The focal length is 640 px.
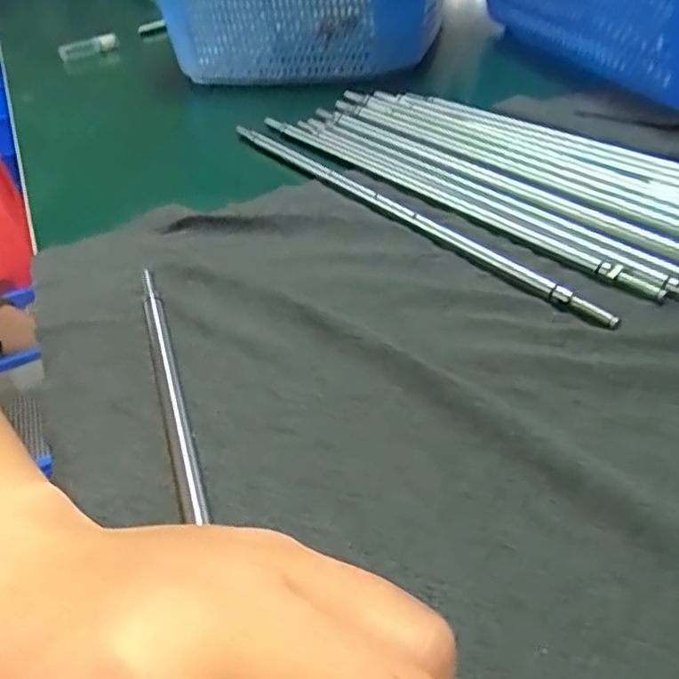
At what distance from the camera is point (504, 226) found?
0.288m

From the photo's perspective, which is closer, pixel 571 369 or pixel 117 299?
pixel 571 369

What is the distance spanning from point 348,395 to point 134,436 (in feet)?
0.237

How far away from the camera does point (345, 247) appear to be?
0.291 metres

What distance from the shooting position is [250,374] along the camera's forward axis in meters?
0.226

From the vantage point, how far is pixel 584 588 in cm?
15.5

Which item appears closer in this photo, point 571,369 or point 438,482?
point 438,482

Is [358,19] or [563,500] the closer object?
[563,500]

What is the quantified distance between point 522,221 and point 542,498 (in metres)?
0.148

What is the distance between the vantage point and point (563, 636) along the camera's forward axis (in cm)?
14.7

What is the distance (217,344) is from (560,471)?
130 mm

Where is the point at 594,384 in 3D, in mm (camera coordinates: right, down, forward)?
(83, 15, 209)

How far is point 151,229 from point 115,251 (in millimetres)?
22

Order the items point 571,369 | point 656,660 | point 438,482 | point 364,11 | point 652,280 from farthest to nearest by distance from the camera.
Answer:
point 364,11 → point 652,280 → point 571,369 → point 438,482 → point 656,660

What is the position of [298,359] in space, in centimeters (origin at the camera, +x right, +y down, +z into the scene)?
(-1.5, 0.7, 23.1)

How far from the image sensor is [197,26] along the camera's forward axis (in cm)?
45.1

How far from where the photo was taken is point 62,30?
2.985ft

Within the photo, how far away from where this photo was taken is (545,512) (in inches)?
6.78

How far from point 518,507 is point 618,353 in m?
0.077

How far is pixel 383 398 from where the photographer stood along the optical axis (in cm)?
21.2

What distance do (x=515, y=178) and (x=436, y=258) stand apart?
67mm

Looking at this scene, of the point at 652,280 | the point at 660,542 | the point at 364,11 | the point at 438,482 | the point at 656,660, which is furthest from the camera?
the point at 364,11

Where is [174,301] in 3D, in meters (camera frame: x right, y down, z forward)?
(-0.069, -0.016, 0.268)
